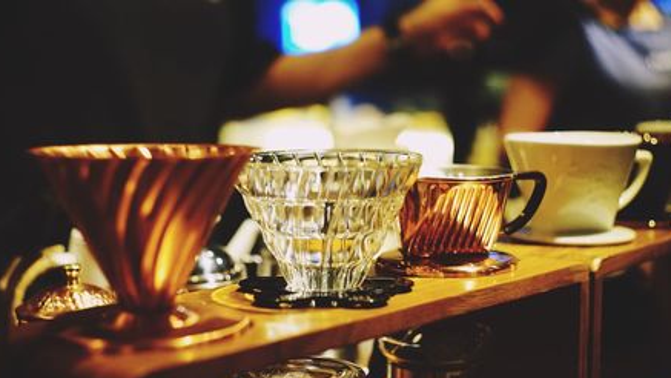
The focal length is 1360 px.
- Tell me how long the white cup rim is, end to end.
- 4.4 inches
